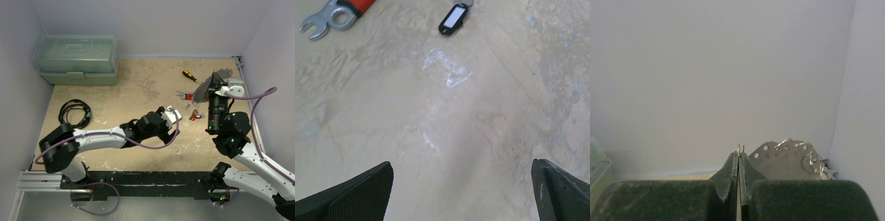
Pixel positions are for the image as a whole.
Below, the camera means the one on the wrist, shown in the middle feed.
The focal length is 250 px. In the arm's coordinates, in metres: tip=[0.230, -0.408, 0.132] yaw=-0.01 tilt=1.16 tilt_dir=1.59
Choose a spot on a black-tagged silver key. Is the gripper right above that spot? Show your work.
Black-tagged silver key: at (453, 17)
Going straight down, the gripper lands at: (477, 182)
Error right in the image ≈ -0.028 m
Error up in the image ≈ 0.191 m
Image right, in the arm's axes = (cos(yaw), sin(yaw)) = (cos(-0.01), sin(-0.01)) = (1.000, -0.010)
Image up, in the arm's axes = (-sin(yaw), cos(yaw)) = (0.010, 1.000)
Move = error right × image right + error up × image up = -0.028 × (1.000, -0.010) + 0.191 × (0.010, 1.000) = (-0.026, 0.191) m
Goal = tip + move = (0.230, -0.408) + (-0.026, 0.191) = (0.204, -0.217) m
Length of the move = √((-0.026)² + 0.191²) = 0.193 m
Lined up (within 0.02 m)? 0.193 ≥ 0.02, so no
